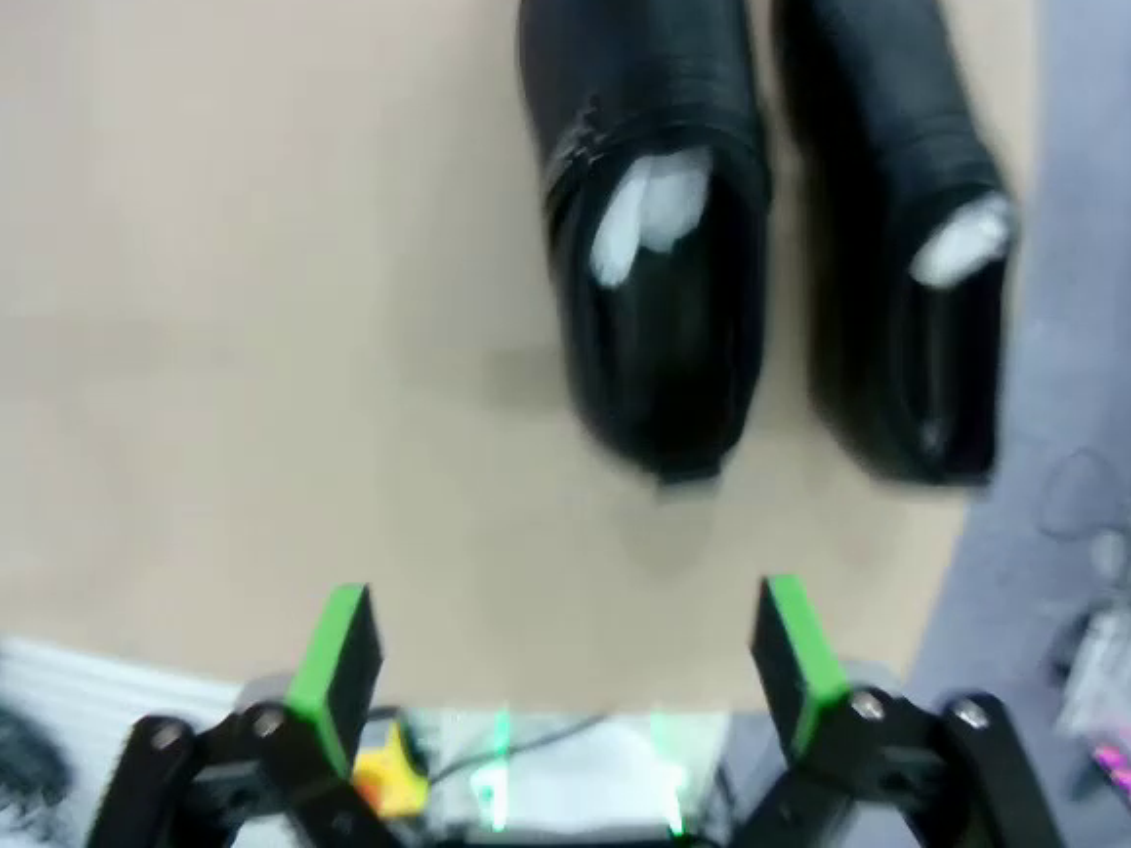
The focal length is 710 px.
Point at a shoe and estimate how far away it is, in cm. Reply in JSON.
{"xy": [637, 67], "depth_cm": 21.5}
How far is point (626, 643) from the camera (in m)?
0.37
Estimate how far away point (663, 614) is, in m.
0.37
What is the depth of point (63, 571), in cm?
34.7
